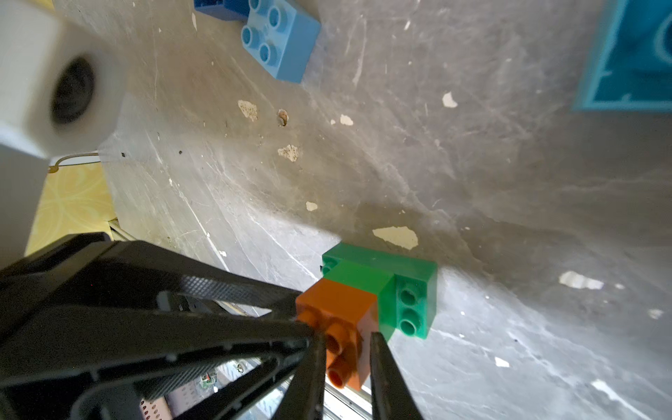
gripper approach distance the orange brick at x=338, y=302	0.010 m.
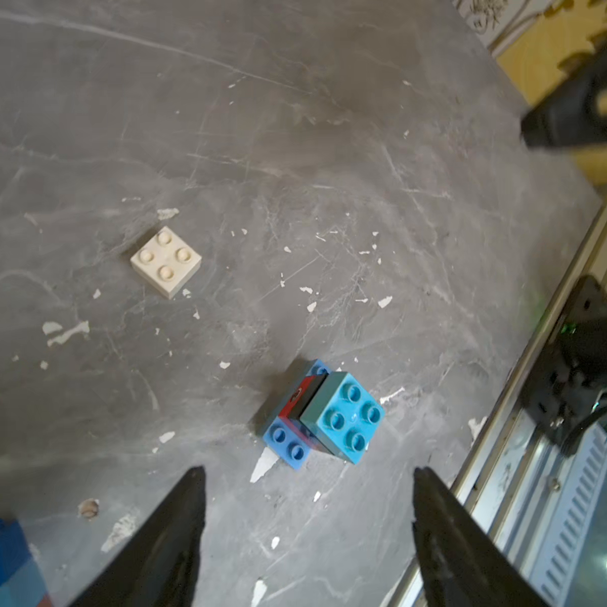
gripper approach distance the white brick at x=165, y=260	0.144 m.
